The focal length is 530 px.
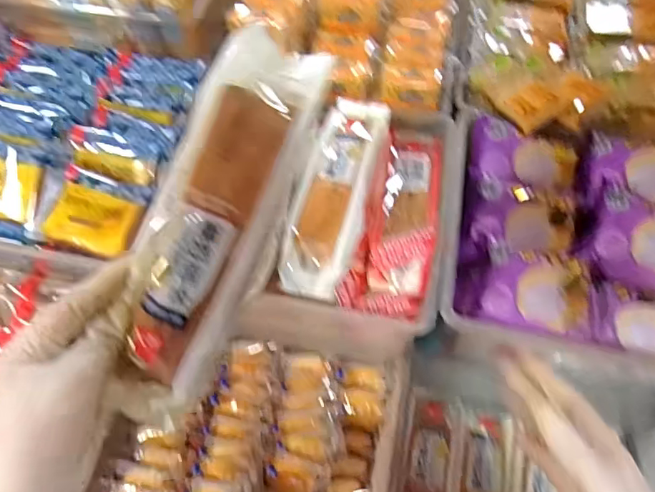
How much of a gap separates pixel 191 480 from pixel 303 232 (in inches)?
10.89

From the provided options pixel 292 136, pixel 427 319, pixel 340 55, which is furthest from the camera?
pixel 340 55

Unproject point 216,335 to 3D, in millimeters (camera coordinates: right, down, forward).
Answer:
(-63, 51, 302)

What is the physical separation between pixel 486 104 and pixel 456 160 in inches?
3.50

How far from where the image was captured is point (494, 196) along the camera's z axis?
1.857 feet

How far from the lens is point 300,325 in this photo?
624 mm

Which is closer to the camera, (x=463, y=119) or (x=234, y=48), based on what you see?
(x=234, y=48)

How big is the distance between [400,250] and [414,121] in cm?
19.3

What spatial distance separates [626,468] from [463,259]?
286mm

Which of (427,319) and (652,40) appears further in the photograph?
(652,40)

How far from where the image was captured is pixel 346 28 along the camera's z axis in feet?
2.30

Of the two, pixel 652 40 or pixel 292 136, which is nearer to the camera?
pixel 292 136

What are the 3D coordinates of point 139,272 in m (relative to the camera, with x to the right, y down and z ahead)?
(-0.107, 0.015, 0.303)

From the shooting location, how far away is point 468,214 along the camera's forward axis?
1.932ft

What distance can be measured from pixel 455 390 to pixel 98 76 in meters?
0.59

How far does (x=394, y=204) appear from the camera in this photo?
0.60 m

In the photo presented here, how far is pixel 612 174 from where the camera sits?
57.8 centimetres

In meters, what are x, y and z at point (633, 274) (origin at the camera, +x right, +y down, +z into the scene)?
(0.317, 0.029, 0.553)

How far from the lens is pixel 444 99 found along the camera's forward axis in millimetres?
671

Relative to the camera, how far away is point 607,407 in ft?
2.15

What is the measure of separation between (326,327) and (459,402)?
0.19 m

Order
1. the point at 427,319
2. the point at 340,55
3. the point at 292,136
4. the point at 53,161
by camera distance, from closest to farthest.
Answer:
the point at 292,136 → the point at 427,319 → the point at 53,161 → the point at 340,55

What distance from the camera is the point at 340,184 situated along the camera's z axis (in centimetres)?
56.8
